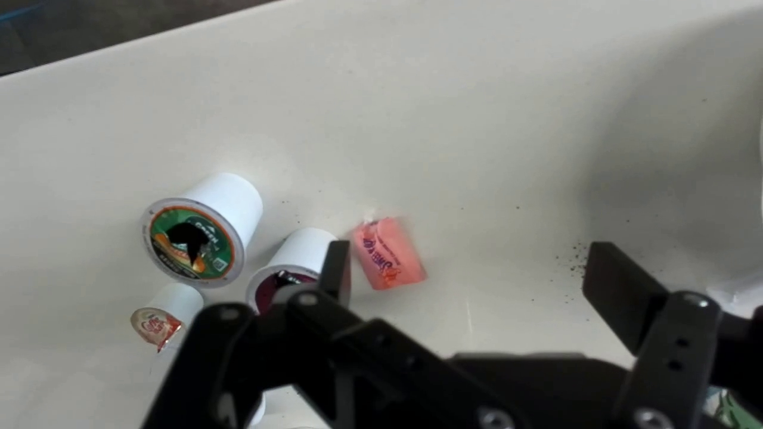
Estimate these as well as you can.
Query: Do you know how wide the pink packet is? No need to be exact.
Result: A gripper closing on the pink packet needs an opening of about 3 cm.
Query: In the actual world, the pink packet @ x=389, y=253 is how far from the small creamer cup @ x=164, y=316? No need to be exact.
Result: distance from the pink packet to the small creamer cup is roughly 13 cm
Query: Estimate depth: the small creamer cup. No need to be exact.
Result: The z-distance from the camera to the small creamer cup is 25 cm.
